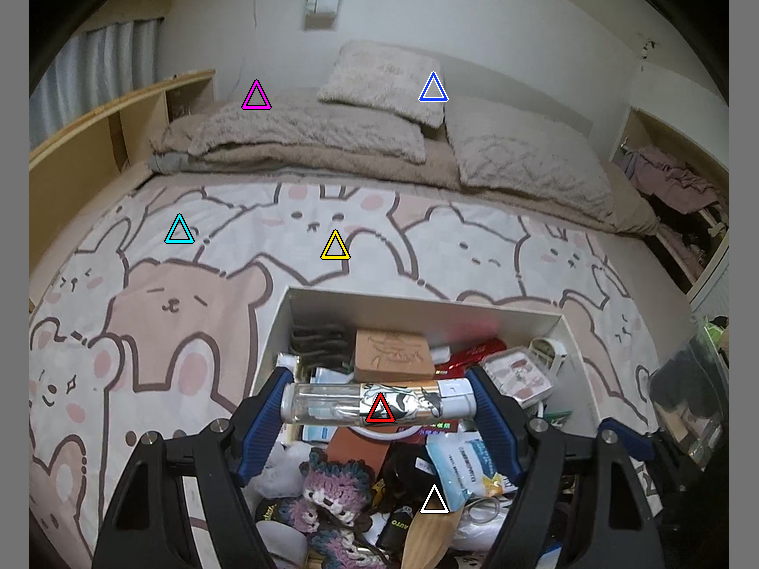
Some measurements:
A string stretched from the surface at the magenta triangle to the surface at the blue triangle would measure 70.1 centimeters.
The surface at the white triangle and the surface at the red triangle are 13.1 centimeters apart.
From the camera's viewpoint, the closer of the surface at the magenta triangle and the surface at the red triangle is the surface at the red triangle.
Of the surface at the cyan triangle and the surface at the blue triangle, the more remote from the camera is the surface at the blue triangle.
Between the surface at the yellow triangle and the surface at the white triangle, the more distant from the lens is the surface at the yellow triangle.
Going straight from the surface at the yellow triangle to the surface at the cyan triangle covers 33.9 centimeters.
